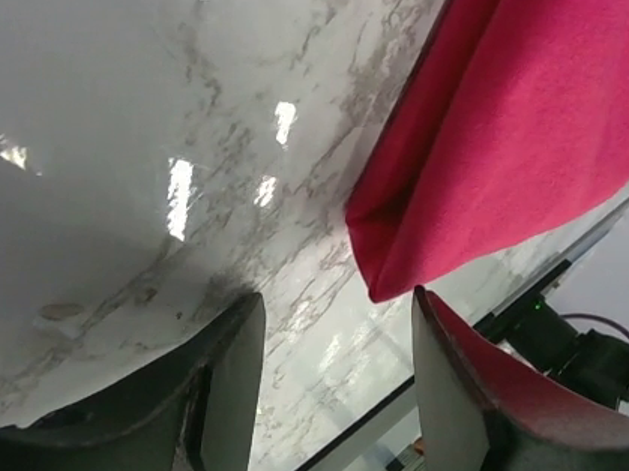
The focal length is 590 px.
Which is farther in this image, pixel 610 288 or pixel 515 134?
pixel 610 288

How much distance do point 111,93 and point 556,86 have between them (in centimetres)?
9.2

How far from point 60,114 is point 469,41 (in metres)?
0.082

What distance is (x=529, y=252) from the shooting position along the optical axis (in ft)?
1.471

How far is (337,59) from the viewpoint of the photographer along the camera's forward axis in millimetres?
104

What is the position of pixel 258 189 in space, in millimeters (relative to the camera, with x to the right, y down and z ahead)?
(-11, -9, 117)

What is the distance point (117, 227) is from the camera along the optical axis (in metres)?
0.096

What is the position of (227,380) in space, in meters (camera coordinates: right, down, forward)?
(-0.015, 0.025, 0.103)

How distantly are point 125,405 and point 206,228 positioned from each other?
0.144ft

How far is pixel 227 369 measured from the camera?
4.05 inches

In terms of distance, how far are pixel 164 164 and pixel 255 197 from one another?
28 millimetres

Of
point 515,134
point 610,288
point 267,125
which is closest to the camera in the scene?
point 267,125

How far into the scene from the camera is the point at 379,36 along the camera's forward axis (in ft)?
0.353

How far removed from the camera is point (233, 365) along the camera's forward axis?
4.30 inches

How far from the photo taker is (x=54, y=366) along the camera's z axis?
0.112 metres

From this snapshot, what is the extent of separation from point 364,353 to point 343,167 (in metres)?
0.174

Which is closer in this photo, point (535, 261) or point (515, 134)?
point (515, 134)

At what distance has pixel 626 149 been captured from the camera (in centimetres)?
17.3

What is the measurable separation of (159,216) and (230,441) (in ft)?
0.140

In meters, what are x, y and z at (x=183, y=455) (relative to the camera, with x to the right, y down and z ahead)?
(-0.017, 0.029, 0.078)

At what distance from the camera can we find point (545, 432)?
61mm

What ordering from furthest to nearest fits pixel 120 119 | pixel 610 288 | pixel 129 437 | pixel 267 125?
pixel 610 288, pixel 267 125, pixel 120 119, pixel 129 437

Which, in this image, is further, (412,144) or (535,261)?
(535,261)
